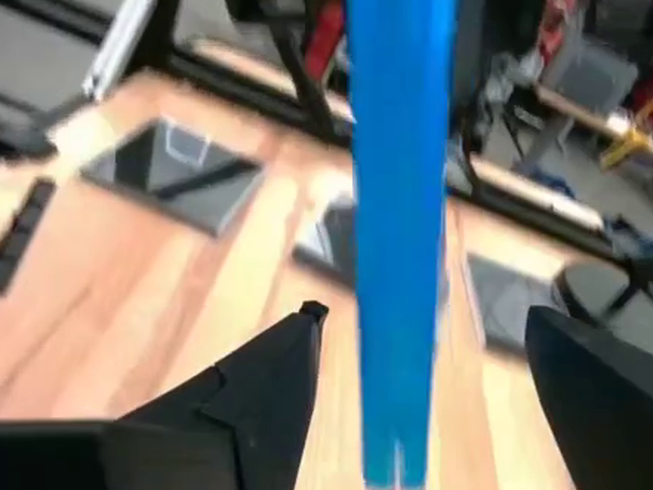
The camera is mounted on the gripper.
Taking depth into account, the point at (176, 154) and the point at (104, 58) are 0.137 m apart.
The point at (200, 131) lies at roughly 0.535 m from the camera.
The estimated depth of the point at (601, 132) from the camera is 2.034 m.
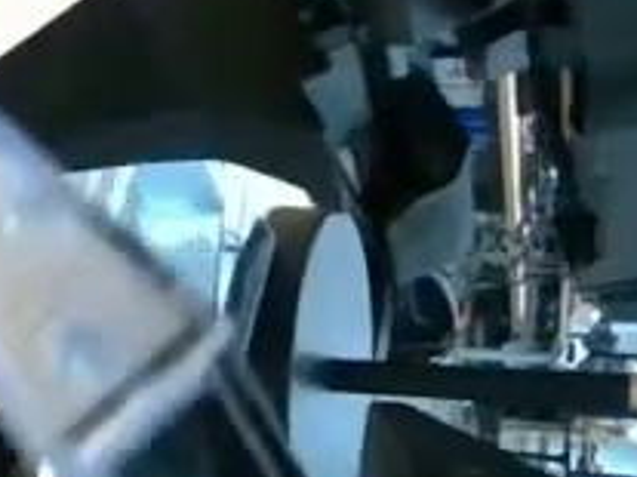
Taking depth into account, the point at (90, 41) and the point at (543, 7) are 0.080 m apart.
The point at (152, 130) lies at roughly 0.169 m from the camera.
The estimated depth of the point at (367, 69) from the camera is 0.171 m.
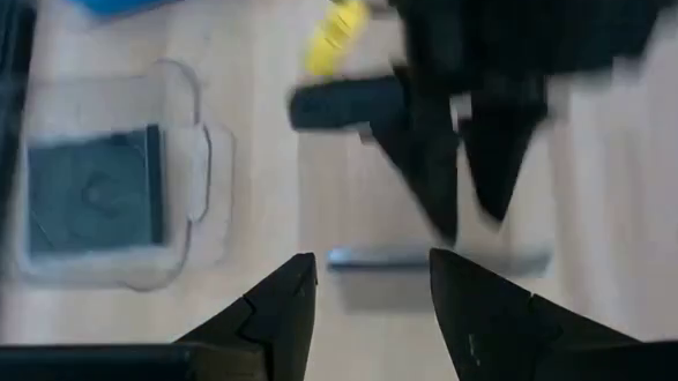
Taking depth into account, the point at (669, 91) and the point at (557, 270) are 0.186 m apart.
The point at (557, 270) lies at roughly 0.316 m from the camera.
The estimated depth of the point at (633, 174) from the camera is 0.320 m.
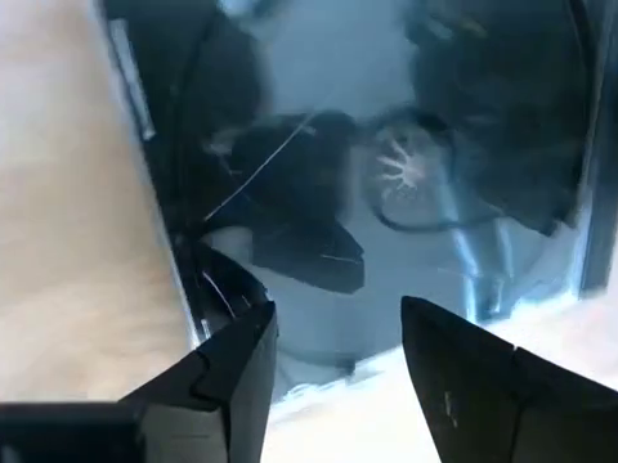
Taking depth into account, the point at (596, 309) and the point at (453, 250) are 0.083 m apart.
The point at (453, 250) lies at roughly 0.127 m from the camera.
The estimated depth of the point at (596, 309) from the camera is 0.165 m.
